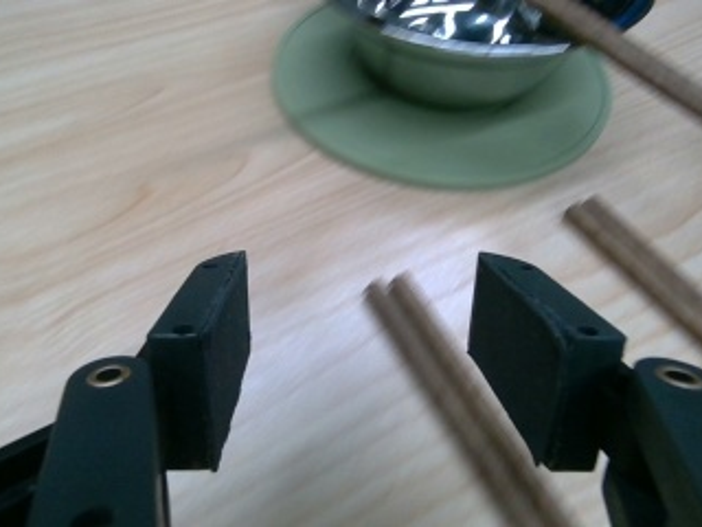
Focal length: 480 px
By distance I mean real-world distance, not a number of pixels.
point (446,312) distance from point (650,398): 9.9 centimeters
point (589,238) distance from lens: 18.4 centimeters
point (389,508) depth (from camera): 12.8 centimeters
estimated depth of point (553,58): 16.6 centimeters
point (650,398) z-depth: 6.4 centimeters
